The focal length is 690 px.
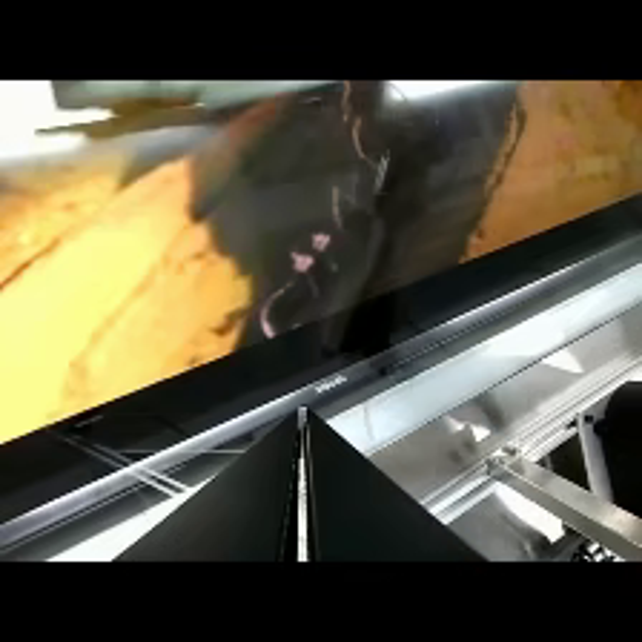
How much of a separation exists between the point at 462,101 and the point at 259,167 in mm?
211

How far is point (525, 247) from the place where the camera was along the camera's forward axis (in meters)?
0.636

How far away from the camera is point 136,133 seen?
0.409 metres

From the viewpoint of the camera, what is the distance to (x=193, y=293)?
437 mm

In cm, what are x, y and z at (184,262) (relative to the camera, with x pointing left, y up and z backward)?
(7.2, 4.4, -43.3)

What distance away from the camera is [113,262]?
1.333 ft

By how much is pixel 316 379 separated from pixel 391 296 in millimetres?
96

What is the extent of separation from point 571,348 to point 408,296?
20.4cm

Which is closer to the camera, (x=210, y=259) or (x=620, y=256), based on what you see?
(x=210, y=259)

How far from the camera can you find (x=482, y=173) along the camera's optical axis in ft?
1.917

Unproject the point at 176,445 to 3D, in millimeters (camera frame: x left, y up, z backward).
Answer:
(80, -74, -446)

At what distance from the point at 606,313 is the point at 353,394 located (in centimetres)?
32.2

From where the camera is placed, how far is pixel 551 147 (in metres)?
0.638

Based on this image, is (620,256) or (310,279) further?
(620,256)

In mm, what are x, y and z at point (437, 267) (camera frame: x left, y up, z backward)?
(-112, 52, -560)

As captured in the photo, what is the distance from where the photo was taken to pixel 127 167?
0.407 m

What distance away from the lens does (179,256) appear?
43.0cm

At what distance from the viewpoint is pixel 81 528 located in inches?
15.91

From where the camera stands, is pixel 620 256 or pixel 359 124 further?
pixel 620 256

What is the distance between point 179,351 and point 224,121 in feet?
0.493

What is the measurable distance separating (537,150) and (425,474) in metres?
0.312
